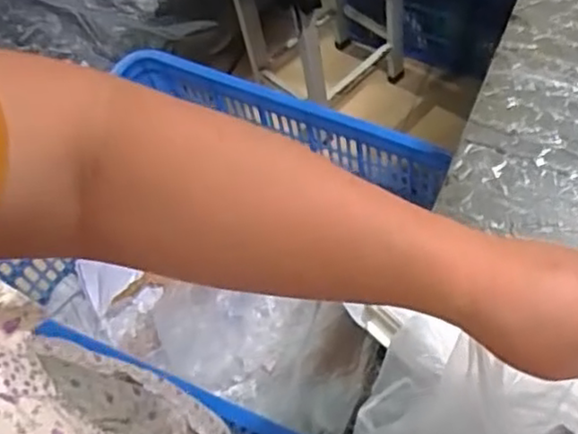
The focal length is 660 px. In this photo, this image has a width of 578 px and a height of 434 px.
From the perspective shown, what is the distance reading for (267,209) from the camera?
1.111ft

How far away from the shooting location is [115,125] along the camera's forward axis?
0.320m

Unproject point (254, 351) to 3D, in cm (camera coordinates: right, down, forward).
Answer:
(-4.3, 19.4, 103.9)

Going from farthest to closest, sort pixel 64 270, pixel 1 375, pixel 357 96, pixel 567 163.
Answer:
pixel 357 96 > pixel 64 270 > pixel 567 163 > pixel 1 375

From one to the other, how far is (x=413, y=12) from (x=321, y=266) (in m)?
1.361

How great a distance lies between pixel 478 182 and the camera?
63.3cm

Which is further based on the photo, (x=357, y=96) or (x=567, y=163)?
(x=357, y=96)

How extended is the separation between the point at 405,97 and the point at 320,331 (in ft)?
2.909

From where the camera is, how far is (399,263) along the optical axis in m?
0.339

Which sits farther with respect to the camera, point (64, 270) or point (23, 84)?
point (64, 270)

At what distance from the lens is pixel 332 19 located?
66.90 inches

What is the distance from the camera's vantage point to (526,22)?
72.7cm

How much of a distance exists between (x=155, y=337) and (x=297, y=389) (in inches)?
8.86

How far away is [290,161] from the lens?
34.2cm

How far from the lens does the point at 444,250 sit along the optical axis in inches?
13.21

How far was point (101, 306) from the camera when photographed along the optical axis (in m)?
1.100

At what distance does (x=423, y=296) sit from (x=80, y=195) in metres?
0.172

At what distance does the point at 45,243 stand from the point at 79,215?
0.072ft

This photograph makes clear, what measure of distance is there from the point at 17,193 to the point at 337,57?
1.568 meters

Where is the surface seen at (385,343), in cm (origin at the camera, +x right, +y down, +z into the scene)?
(8.1, 10.2, 55.2)

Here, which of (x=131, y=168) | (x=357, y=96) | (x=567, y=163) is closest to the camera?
(x=131, y=168)

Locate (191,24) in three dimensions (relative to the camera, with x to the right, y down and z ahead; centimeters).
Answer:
(-23.2, -47.4, 164.8)
